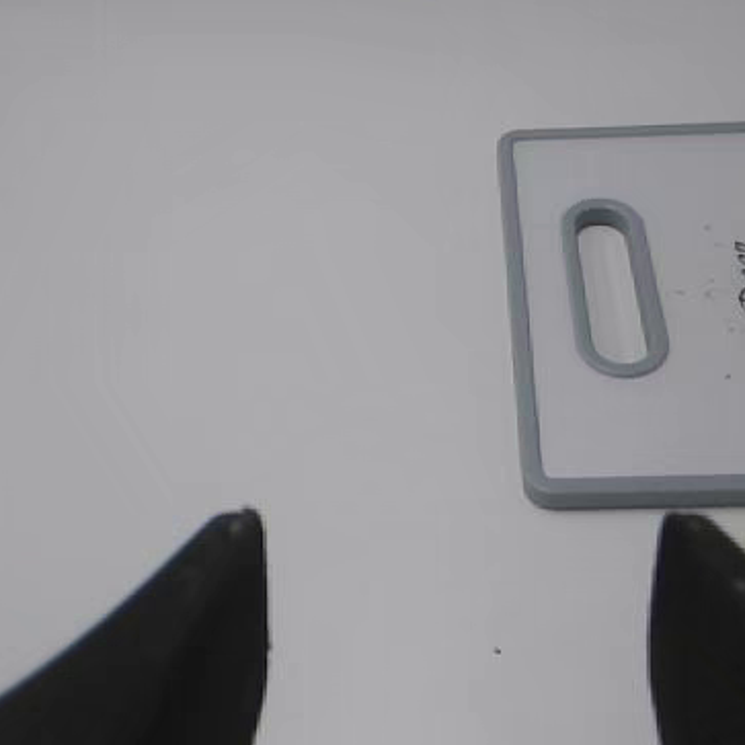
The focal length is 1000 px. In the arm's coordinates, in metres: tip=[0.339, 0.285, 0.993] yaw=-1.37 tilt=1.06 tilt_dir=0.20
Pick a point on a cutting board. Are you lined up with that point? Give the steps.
Cutting board: at (696, 366)
Spot straight below the gripper: below the picture
Gap right in the picture ≈ 0.109 m
Gap up in the picture ≈ 0.214 m
Picture right, in the arm's axes = (cos(yaw), sin(yaw)) = (cos(-1.37), sin(-1.37)) = (0.199, -0.980)
Picture up, in the arm's axes = (-sin(yaw), cos(yaw)) = (0.980, 0.199)
Move = gap right × picture right + gap up × picture up = 0.109 × (0.199, -0.980) + 0.214 × (0.980, 0.199) = (0.231, -0.064) m
Goal = tip + move = (0.339, 0.285) + (0.231, -0.064) = (0.570, 0.221) m
Length of the move = √(0.231² + (-0.064)²) = 0.240 m
Lined up (within 0.02 m)? 0.240 ≥ 0.02, so no
